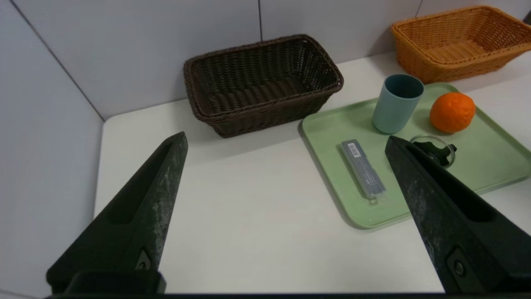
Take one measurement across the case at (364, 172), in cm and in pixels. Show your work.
Real size ≈ 12.0 cm
Endpoints: (348, 140), (376, 196)
Size in pixels = √((376 - 348)² + (196 - 140)²) = 63 px
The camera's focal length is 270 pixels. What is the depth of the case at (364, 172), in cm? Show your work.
Distance from the camera = focal length · real size / size in pixels = 270 · 12.0 / 63 = 51.4 cm
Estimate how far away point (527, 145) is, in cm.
51.5
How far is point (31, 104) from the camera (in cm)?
40.9
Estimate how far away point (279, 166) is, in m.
0.523
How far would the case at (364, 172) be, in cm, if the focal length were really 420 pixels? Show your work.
Distance from the camera = focal length · real size / size in pixels = 420 · 12.0 / 63 = 80.0 cm
